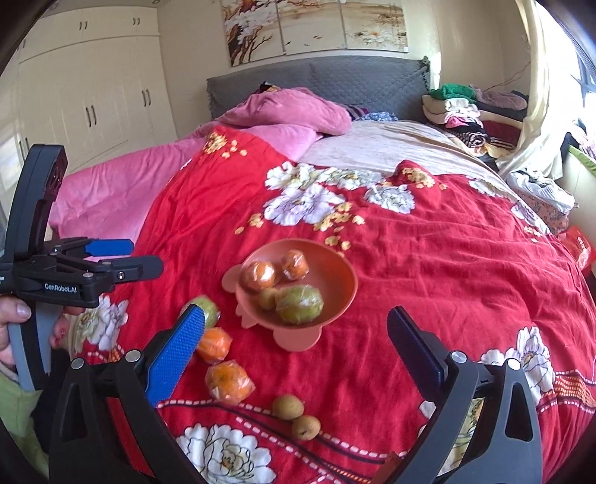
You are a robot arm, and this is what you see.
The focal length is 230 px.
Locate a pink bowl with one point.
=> (x=335, y=261)
